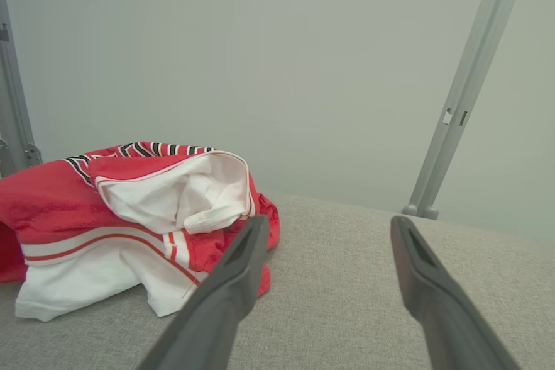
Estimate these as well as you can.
the white fabric at pixel (192, 197) max extent:
99 millimeters
the garment depth value:
200 millimeters
the white fabric at pixel (192, 197) → the garment at pixel (50, 232) length:
94 millimeters
